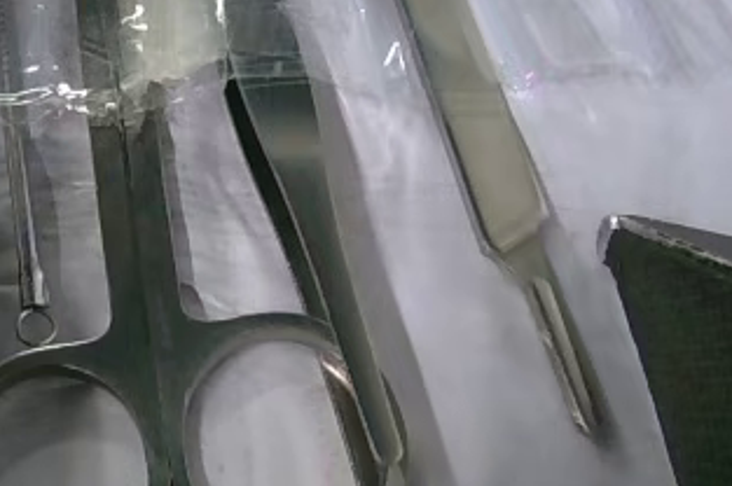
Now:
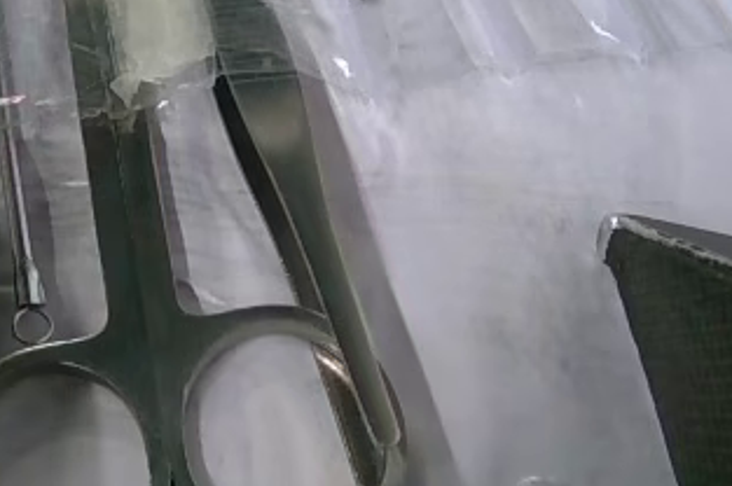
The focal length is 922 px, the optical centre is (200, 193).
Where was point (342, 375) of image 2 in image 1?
[346, 383]
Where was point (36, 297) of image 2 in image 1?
[40, 298]
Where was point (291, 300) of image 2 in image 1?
[296, 307]
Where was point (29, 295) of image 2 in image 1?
[33, 296]
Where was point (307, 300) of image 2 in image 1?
[312, 307]
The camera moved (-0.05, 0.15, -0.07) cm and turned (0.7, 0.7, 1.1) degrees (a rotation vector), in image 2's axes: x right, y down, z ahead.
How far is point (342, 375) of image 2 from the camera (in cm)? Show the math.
In image 1: (346, 383)
Lens distortion: small
Corrected for the turn = (346, 383) rotated by (-0.7, -0.7, -1.1) degrees = (339, 392)
Parallax in y = 392 - 375 = 17 px
Pixels from centre = 392 - 193 = 199 px
Depth = (focal length * move down - pixels from centre * move ahead) / parallax = (922 * 0.15 - 199 * (-0.07)) / 17 = (138.3 - (-13.93)) / 17 = 152.23 / 17 = 9.0 cm
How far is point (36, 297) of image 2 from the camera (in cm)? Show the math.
In image 1: (40, 298)
Lens distortion: small
Corrected for the turn = (40, 298) rotated by (-0.7, -0.7, -1.1) degrees = (30, 313)
Parallax in y = 313 - 297 = 16 px
Pixels from centre = 313 - 193 = 120 px
Depth = (focal length * move down - pixels from centre * move ahead) / parallax = (922 * 0.15 - 120 * (-0.07)) / 16 = (138.3 - (-8.4)) / 16 = 146.7 / 16 = 9.2 cm
